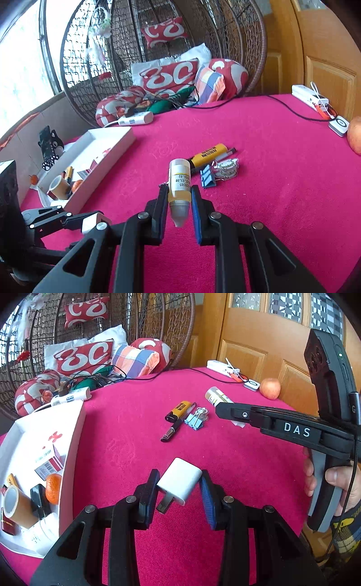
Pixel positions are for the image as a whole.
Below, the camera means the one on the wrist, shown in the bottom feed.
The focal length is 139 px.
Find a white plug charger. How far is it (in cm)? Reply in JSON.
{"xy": [179, 481], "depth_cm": 9.8}
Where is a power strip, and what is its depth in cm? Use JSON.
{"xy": [222, 368], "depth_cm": 53.9}
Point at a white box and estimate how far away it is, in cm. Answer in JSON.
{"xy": [72, 450], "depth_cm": 16.3}
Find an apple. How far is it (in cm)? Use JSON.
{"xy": [269, 388], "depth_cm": 38.9}
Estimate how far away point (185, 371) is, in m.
0.52
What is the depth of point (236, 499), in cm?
7.7
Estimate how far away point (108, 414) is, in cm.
27.6
